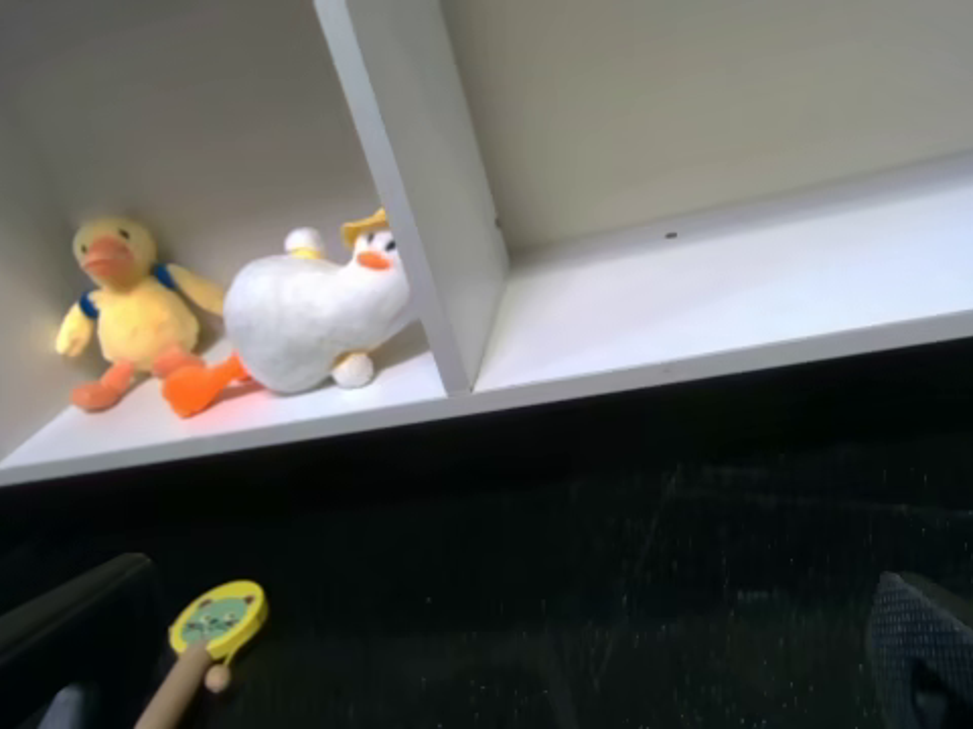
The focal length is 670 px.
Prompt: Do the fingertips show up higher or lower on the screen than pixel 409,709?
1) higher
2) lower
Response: 1

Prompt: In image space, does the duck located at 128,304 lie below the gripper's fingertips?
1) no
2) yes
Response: 1

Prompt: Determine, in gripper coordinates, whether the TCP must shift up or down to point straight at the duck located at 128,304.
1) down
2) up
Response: 1

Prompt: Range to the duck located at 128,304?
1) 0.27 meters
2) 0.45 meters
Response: 2

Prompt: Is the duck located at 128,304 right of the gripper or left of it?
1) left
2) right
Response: 1

